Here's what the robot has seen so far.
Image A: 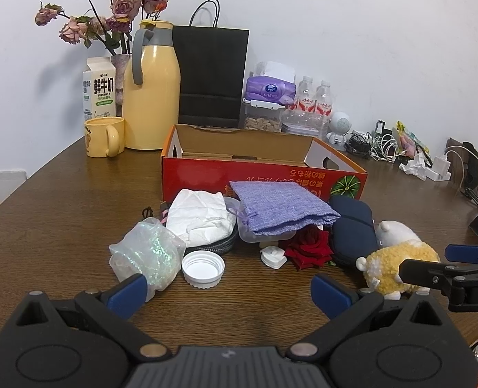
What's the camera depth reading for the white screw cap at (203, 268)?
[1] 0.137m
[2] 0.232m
[2] 0.232m
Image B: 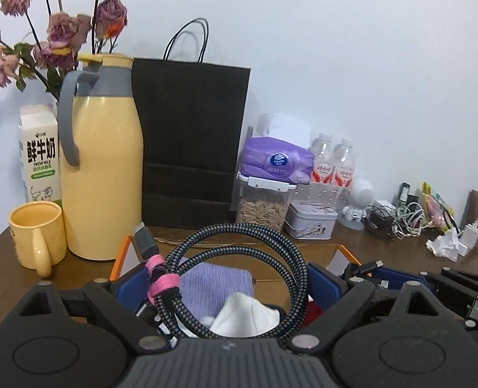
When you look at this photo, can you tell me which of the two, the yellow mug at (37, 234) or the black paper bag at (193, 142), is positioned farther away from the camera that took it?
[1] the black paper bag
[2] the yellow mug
[1] the black paper bag
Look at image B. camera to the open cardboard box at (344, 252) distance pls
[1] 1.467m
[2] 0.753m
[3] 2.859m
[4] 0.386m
[4] 0.386m
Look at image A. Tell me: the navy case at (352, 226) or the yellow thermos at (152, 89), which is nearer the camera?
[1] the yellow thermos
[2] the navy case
[2] the navy case
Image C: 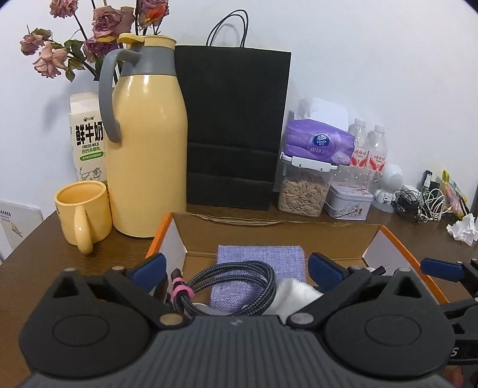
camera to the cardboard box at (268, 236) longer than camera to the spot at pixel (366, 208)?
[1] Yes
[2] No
[2] No
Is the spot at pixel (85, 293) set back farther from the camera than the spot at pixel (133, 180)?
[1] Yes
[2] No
[2] No
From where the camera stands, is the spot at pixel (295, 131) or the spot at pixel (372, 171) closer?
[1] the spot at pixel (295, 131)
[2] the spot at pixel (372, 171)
[1] the spot at pixel (295, 131)
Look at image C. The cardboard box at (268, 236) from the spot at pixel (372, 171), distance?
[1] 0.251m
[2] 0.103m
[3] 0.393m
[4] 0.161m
[3] 0.393m
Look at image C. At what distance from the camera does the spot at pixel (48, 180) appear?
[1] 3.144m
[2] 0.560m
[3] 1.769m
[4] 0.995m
[2] 0.560m
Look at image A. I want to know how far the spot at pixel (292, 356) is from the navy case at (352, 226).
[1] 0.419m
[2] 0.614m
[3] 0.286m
[3] 0.286m
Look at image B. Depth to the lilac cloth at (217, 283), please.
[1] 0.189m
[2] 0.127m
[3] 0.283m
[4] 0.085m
[3] 0.283m
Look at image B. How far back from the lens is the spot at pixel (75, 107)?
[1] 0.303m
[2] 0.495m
[1] 0.303m
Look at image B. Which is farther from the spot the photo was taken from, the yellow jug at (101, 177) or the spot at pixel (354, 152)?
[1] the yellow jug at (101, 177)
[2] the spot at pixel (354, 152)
[2] the spot at pixel (354, 152)
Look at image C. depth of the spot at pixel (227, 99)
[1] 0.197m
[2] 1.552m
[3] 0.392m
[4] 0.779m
[3] 0.392m
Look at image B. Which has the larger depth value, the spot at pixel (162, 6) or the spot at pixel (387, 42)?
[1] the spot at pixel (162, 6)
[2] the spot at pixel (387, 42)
[2] the spot at pixel (387, 42)
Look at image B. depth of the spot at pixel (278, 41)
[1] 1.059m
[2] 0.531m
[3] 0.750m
[2] 0.531m
